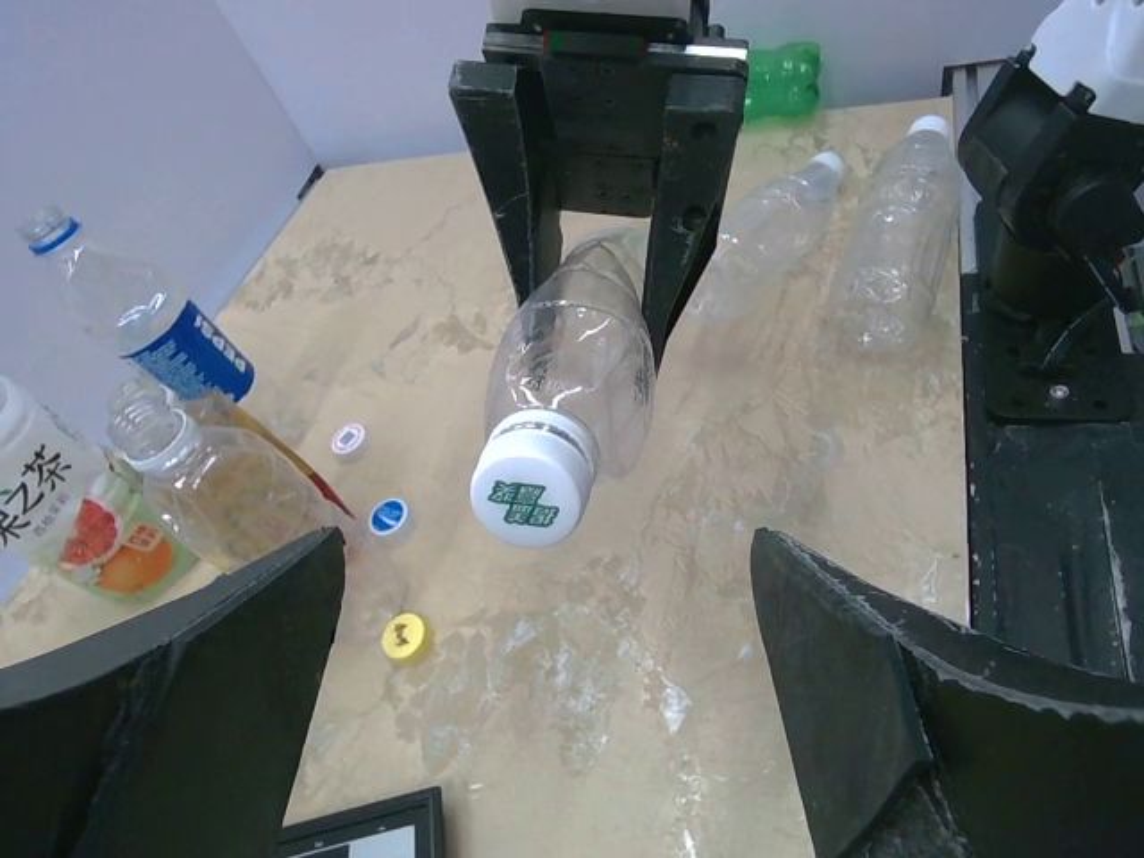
To have a horizontal scan of the image reach the green bottle at column 783, row 72 only after the yellow cap at column 406, row 639, should it begin at the right or left edge?
Left.

Knock the white cap at column 529, row 490 into the green bottle at column 783, row 72: which way does the green bottle at column 783, row 72 go on camera, right or left?
Right.

Suppose a depth sensor read the green bottle at column 783, row 72 as exactly as far away as the yellow cap at column 406, row 639, and the reading for the yellow cap at column 406, row 639 was accurate. Was the reading for the green bottle at column 783, row 72 too high or too low?
Too low.

Would it be accurate to say the white cap at column 529, row 490 is farther from the camera than the green bottle at column 783, row 72?
No.

If pixels are streamed from the bottom row upward, does the white cap at column 529, row 490 arrive after the yellow cap at column 406, row 639?
Yes.

